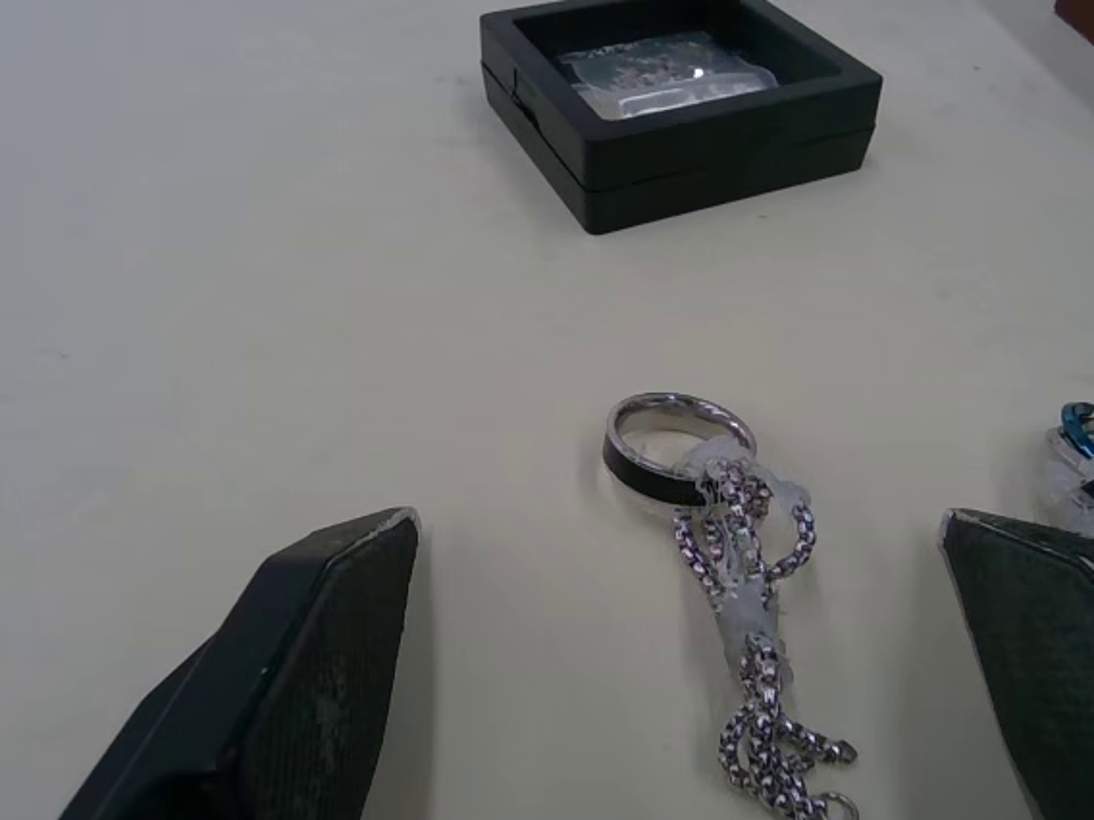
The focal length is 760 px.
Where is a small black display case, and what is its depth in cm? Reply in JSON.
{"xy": [644, 168], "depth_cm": 14.9}
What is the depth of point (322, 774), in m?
0.067
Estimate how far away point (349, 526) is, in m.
0.091
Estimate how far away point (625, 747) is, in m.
0.086
